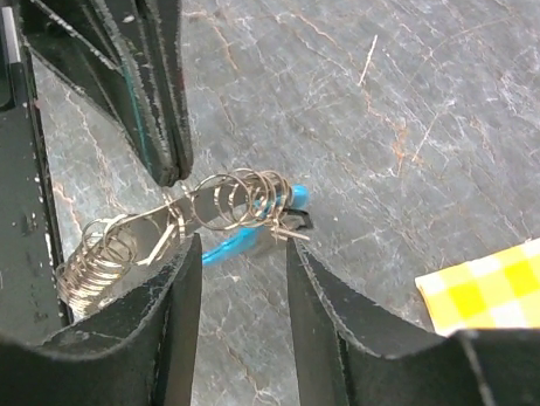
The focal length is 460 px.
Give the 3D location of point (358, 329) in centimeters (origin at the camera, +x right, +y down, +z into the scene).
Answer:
(1.5, 2.2, 8.0)

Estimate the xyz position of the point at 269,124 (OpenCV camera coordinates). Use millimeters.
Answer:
(-1, -71, 409)

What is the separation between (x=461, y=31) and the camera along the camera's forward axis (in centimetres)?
47.2

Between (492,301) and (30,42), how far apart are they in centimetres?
35.6

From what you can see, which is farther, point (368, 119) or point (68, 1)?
point (368, 119)

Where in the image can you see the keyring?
[243,198]

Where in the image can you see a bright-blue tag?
[228,246]

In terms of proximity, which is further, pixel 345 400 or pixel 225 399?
pixel 225 399

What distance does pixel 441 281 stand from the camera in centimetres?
36.2

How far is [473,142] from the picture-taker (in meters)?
0.423

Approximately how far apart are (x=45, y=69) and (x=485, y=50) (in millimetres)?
433

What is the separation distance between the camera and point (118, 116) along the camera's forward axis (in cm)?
15.7

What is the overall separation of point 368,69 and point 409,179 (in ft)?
0.388

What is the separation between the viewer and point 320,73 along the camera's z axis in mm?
435

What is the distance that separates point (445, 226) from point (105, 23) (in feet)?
1.097

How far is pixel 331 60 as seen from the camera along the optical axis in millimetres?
442

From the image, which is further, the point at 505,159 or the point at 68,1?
the point at 505,159

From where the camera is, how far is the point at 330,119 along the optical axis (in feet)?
1.368

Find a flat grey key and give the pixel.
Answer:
[150, 233]

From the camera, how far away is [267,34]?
1.463ft
